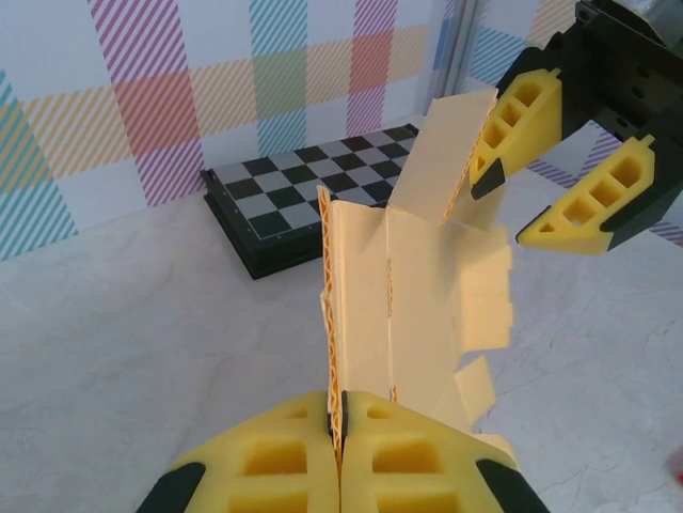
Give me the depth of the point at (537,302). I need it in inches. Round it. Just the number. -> 19
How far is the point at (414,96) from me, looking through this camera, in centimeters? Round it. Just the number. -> 80
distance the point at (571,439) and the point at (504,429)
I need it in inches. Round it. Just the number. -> 2
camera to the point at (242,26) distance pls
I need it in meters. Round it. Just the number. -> 0.50
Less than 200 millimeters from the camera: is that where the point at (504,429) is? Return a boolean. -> false
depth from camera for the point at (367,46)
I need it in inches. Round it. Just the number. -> 26
